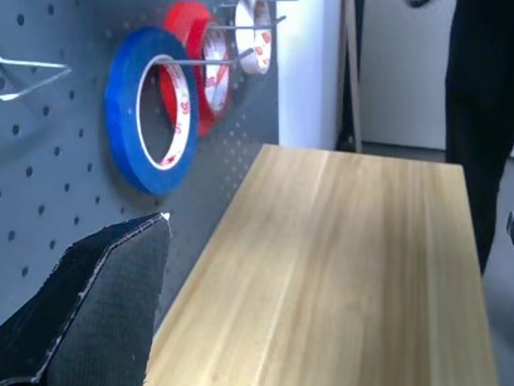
Prompt: Distance of the red roll at (201, 71) from the lens?
a: 68.9 cm
b: 42.4 cm
Response: b

Prompt: Give the depth of point (224, 139) relative to the camera.
a: 81.6 cm
b: 57.3 cm
Response: b

Prompt: how far apart the red roll at (201, 71) and point (162, 65)
a: 5.9 cm
b: 2.9 cm
Response: a

Prompt: What's nearer the camera in this picture, point (111, 101) or point (483, 316)?
a: point (111, 101)
b: point (483, 316)
Response: a

